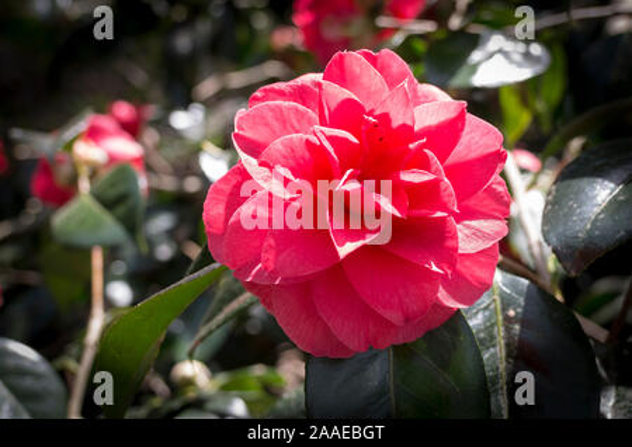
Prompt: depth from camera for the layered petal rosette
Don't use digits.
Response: Twenty-eight centimetres.

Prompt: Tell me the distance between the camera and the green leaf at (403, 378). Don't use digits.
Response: Twenty-nine centimetres.

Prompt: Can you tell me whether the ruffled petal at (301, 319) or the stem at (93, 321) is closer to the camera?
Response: The ruffled petal.

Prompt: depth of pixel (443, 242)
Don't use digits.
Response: Twenty-six centimetres.

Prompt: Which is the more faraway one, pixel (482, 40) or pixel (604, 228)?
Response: Pixel (482, 40).

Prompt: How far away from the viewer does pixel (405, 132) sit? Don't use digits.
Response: Twenty-seven centimetres.

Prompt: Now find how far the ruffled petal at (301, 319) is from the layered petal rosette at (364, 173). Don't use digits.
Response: Five centimetres.

